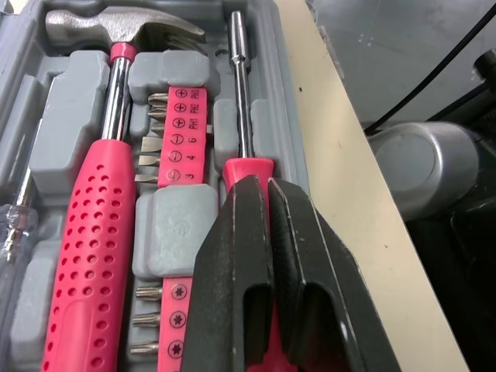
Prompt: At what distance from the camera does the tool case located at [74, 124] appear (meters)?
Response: 0.11 meters

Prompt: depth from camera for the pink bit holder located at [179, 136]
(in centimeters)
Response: 12 centimeters

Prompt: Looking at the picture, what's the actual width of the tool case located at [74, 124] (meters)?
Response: 0.02 meters

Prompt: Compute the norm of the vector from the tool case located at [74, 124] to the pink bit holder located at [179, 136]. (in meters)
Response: 0.04 meters

